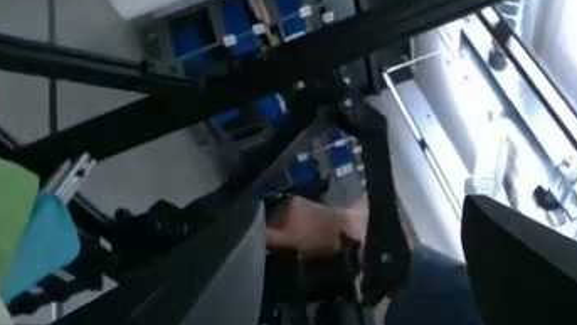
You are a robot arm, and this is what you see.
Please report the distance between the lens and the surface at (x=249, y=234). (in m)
0.09
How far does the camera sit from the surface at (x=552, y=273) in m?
0.07
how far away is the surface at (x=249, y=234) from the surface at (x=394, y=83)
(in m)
5.16
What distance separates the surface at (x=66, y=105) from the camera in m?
2.50
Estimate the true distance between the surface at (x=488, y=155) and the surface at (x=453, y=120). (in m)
0.42
